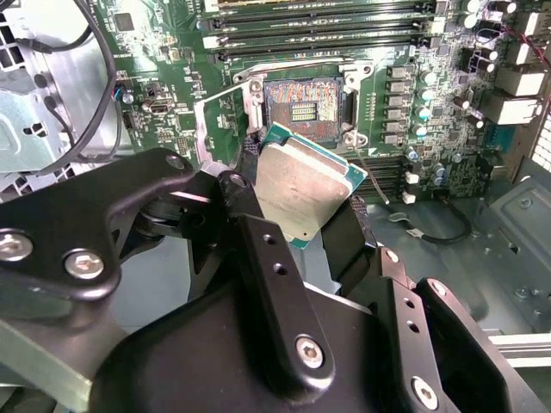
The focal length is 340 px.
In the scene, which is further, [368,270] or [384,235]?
[384,235]

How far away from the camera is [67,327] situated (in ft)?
0.202

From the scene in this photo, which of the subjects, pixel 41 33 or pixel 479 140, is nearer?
pixel 41 33

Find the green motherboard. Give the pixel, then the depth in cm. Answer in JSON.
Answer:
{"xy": [413, 146], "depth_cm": 28.2}

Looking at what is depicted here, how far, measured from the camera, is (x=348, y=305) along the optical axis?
0.091m

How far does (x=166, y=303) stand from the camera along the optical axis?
0.749 ft

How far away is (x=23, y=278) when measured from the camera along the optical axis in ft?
0.188

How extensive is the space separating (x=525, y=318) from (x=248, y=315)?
210 mm

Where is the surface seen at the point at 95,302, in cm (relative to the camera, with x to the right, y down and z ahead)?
(-3.3, 1.8, 6.2)

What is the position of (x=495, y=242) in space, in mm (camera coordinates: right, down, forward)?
(163, 28, 249)

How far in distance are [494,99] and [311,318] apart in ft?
0.826

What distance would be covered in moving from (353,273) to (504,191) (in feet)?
0.720

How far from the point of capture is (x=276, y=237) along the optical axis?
3.60 inches

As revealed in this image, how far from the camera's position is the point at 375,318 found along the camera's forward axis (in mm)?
91

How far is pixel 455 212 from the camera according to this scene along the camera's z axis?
11.36 inches

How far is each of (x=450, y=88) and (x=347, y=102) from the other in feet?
0.257

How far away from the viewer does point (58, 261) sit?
6.2 cm

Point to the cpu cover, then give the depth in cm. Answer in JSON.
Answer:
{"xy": [200, 129], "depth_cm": 21.3}

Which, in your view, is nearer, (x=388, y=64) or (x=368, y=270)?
(x=368, y=270)
